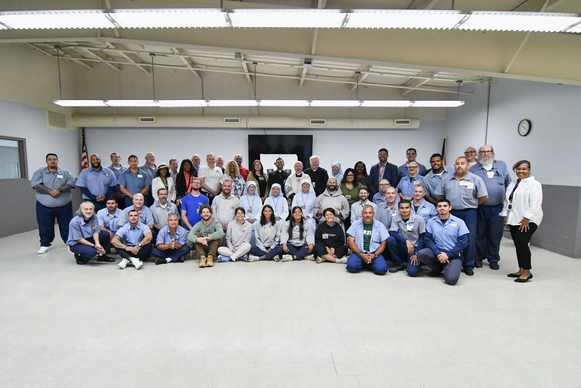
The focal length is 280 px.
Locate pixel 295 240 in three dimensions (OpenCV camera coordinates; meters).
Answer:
(0.08, 0.80, 4.75)

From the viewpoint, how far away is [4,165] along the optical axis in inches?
251

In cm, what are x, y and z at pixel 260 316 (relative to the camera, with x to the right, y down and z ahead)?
(-29, 121, 273)

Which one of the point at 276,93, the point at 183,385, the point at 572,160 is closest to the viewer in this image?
the point at 183,385

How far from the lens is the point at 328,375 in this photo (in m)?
1.93

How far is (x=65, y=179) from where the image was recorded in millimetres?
5203

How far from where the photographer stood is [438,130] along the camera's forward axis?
9.44 m

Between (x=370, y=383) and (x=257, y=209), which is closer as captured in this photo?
(x=370, y=383)

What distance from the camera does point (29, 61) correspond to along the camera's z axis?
6.96 m

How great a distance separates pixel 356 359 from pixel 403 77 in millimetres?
7406

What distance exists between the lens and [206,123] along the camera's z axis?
8.80m

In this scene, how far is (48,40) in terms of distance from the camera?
4.02 meters

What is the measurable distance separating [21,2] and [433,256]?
6321 millimetres

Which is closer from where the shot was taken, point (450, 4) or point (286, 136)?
point (450, 4)

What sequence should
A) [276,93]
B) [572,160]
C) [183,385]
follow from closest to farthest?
[183,385]
[572,160]
[276,93]

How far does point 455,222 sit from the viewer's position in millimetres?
3797

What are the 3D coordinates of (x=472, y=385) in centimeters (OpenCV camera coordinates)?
(121, 128, 184)

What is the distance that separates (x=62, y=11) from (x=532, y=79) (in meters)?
6.31

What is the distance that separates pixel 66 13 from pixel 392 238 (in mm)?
4853

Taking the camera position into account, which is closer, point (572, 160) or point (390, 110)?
point (572, 160)

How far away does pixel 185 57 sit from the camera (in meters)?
7.25

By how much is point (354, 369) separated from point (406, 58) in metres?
4.07

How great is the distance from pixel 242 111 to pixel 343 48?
218 inches
